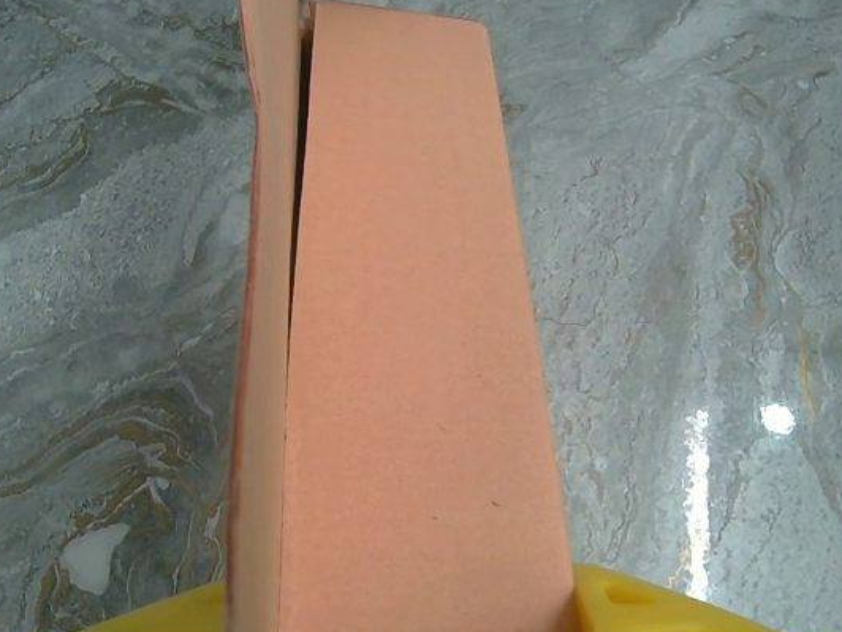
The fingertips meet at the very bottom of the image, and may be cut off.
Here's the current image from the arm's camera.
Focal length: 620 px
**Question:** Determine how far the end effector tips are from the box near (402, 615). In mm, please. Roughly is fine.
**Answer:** Roughly 21 mm.

